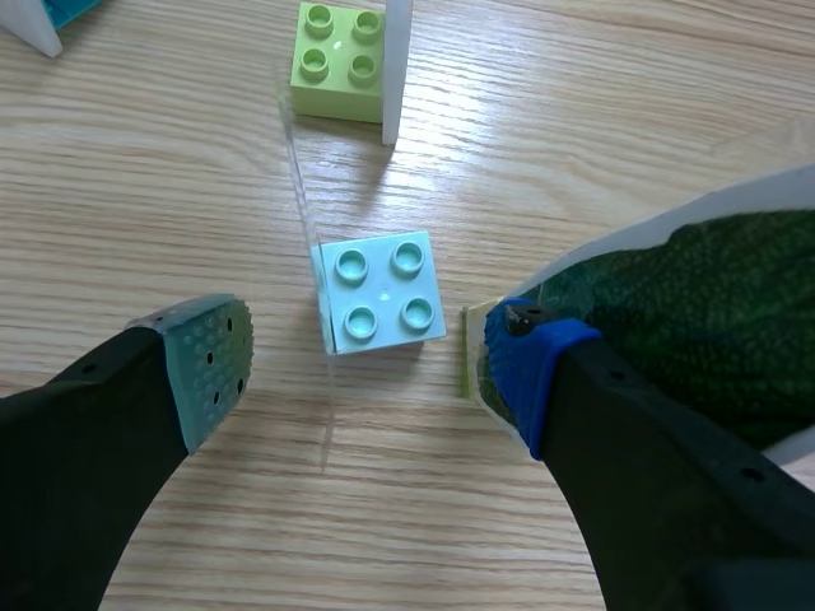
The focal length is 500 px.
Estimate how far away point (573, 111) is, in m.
0.211
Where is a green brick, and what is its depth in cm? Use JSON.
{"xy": [338, 43], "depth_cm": 17.2}
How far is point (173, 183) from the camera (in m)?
0.179
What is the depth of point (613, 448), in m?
0.087
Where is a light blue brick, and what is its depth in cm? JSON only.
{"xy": [380, 307], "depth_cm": 15.4}
